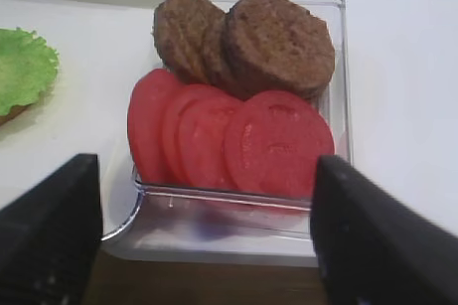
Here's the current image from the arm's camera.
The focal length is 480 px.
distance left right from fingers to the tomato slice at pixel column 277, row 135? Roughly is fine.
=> It comes to 5 cm to the right.
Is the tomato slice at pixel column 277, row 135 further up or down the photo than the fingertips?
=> The tomato slice at pixel column 277, row 135 is further up in the photo.
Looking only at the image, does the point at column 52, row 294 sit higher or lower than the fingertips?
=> In the image, the point at column 52, row 294 appears lower than the fingertips.
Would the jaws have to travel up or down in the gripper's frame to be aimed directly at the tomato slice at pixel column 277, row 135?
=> You'd move down.
